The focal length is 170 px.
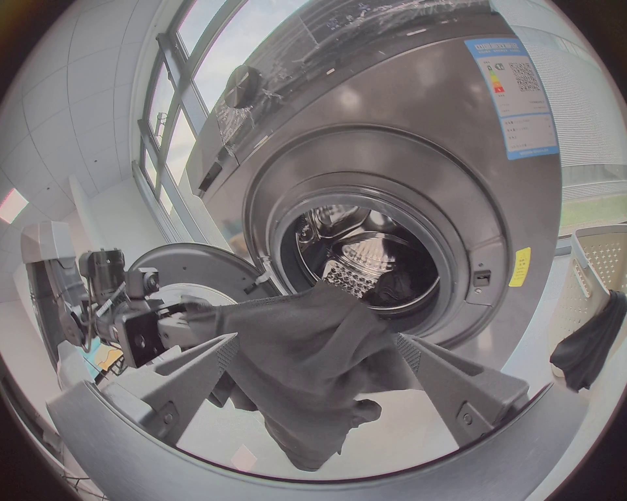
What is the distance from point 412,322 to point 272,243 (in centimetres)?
30.3

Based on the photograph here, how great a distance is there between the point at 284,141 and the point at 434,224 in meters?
0.193

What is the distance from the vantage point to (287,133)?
17.1 centimetres

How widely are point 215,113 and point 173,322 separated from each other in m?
0.299

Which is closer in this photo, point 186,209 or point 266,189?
point 266,189

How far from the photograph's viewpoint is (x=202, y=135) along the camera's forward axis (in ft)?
0.763

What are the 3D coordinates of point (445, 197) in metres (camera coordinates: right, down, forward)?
(0.128, -0.051, 0.136)

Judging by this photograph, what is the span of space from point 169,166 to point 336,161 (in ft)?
8.838

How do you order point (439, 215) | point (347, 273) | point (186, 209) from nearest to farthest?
point (439, 215) < point (347, 273) < point (186, 209)

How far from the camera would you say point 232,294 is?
341 mm

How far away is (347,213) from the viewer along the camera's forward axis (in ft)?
1.718

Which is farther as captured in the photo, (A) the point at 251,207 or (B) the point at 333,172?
(A) the point at 251,207

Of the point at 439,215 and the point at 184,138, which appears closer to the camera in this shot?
the point at 439,215

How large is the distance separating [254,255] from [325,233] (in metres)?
0.313

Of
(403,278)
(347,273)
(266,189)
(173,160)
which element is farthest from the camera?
(173,160)

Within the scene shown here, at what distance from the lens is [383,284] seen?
42.3 centimetres

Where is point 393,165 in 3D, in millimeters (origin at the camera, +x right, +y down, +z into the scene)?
(79, -83, 146)

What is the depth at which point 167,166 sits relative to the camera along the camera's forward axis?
1.738 m

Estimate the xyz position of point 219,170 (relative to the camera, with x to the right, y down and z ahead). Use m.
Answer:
(-0.168, -0.142, 0.261)

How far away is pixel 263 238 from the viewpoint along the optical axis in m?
0.330

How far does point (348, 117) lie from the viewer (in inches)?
5.23

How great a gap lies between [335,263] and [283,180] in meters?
0.445

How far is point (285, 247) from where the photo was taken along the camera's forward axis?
0.332 m
